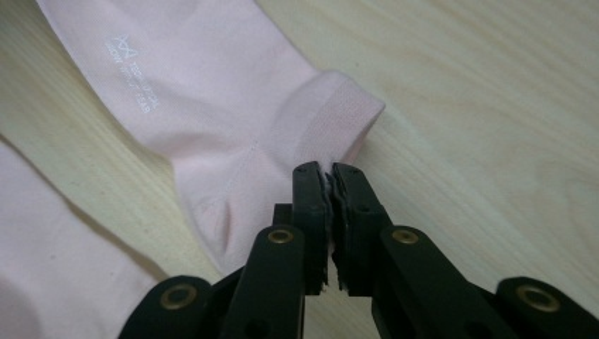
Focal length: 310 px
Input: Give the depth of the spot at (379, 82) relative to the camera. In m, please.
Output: The spot at (379, 82) sits about 0.142 meters away.
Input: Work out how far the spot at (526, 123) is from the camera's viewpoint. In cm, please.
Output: It's 13.6 centimeters away.
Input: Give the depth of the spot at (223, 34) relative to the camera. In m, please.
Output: Depth: 0.131 meters.
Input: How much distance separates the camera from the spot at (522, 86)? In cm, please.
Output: 14.0 centimeters from the camera.
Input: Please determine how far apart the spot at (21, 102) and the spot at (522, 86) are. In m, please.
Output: 0.235 meters or so.
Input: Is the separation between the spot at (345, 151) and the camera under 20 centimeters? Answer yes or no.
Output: yes
